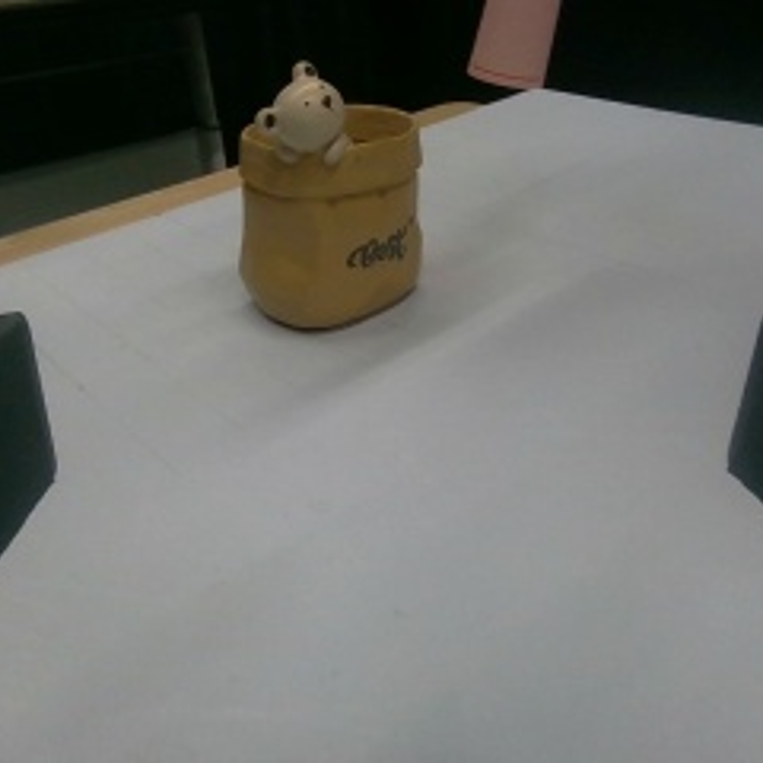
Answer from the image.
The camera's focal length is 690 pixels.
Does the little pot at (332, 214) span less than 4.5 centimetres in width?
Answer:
nope
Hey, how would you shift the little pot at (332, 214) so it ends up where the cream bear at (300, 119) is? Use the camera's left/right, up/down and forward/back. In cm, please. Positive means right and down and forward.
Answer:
-1.0, -2.8, -2.7
